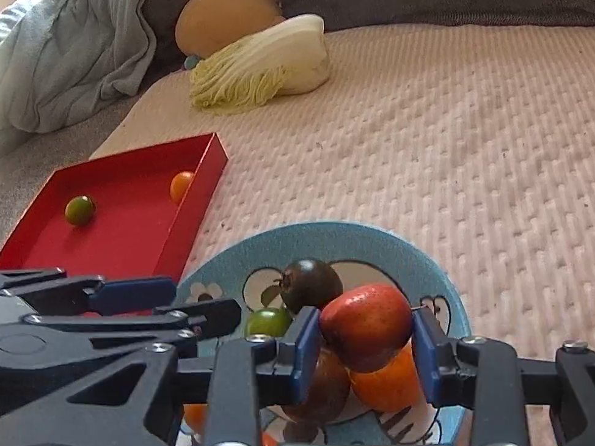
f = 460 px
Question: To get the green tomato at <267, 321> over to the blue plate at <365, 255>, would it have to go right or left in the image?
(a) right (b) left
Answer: a

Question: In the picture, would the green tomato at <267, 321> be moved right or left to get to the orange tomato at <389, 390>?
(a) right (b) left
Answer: a

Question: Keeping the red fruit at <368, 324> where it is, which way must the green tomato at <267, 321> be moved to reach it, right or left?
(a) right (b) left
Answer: a

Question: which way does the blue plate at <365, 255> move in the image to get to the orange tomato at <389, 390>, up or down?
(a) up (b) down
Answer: b

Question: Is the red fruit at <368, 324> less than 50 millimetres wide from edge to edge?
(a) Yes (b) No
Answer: a

